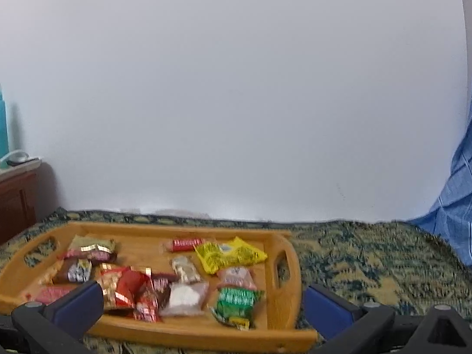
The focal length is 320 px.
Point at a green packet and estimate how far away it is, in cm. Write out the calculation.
Position in the image: (233, 310)
Opposite edges: (217, 301), (253, 311)
Size in pixels = √((253 − 217)² + (311 − 301)²) = 37 px
Real size ≈ 3.5 cm
Depth = focal length × real size / size in pixels = 320 × 3.5 / 37 = 30.3 cm
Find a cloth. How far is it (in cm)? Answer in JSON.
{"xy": [397, 265], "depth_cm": 42.1}
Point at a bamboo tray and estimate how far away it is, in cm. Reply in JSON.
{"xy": [274, 334], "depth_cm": 26.2}
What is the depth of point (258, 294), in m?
0.312
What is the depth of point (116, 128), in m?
0.687
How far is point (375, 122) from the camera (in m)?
0.606
